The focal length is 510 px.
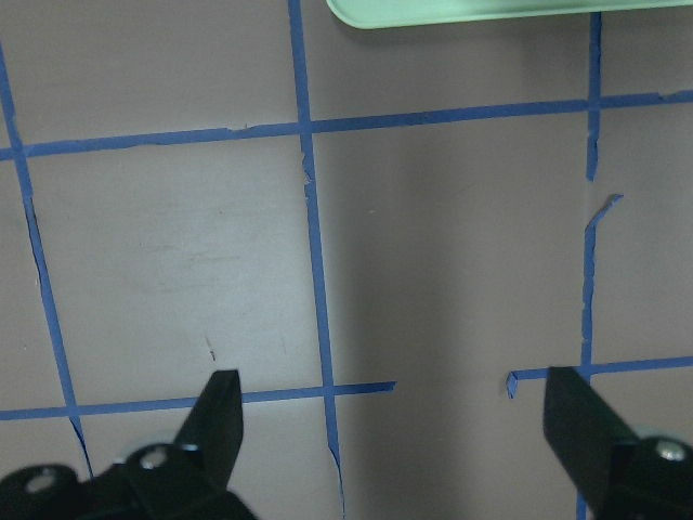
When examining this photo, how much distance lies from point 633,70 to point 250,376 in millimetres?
418

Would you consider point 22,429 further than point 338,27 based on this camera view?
Yes

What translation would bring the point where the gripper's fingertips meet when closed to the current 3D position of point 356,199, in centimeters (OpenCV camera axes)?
(-1.0, -8.8, 27.1)

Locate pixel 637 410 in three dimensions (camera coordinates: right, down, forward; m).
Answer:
(0.269, 0.145, 0.482)

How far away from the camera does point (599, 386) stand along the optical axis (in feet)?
1.560

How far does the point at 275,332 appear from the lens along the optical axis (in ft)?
1.492

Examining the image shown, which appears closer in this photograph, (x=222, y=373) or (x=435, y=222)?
(x=222, y=373)

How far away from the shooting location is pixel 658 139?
0.424 metres

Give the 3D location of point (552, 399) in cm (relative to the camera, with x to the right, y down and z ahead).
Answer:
(5.4, 3.8, 13.7)

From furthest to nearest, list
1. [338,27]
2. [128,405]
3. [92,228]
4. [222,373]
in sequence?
[128,405], [92,228], [338,27], [222,373]

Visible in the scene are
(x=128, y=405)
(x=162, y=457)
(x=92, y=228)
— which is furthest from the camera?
(x=128, y=405)

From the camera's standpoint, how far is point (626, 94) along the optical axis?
0.415 meters

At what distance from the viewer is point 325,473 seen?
491mm

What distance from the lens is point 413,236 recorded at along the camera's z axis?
43.9 centimetres

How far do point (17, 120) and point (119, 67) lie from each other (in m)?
0.095

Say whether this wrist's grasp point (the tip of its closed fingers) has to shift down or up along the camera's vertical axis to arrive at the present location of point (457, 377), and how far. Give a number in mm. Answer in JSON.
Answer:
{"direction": "down", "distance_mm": 72}

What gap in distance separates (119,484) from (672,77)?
18.85 inches

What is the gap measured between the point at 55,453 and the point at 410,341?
1.160 feet

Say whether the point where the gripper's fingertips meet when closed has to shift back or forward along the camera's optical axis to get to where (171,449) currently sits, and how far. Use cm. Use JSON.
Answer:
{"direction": "back", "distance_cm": 5.5}

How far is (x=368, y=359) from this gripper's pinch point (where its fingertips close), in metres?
0.310

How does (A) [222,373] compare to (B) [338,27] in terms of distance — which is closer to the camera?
(A) [222,373]

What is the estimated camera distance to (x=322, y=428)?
1.574 ft

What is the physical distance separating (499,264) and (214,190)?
25.3 centimetres

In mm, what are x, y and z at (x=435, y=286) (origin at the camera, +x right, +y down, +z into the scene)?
(71, 25, 450)

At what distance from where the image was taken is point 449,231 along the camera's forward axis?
43.8 centimetres

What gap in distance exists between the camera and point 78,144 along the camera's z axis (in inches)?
16.22

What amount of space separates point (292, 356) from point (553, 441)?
1.132 ft
